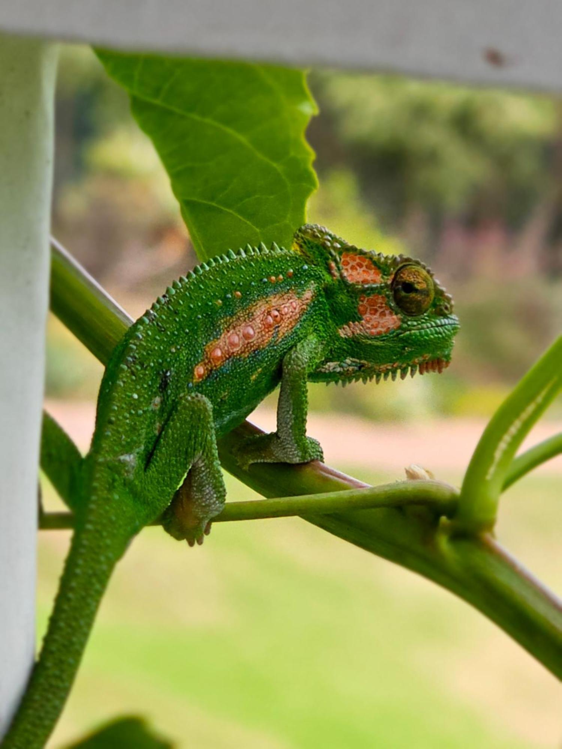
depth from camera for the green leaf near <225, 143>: 18.3 cm.
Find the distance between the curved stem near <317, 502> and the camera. 15.5 cm.
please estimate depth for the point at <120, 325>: 17.2 cm.
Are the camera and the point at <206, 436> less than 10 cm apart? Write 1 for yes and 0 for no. 0
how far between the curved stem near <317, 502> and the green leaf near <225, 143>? 5.6 cm.
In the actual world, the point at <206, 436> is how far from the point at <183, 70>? 4.9 cm.
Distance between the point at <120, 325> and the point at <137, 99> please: 3.3 cm.
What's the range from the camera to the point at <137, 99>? 18.2 cm.
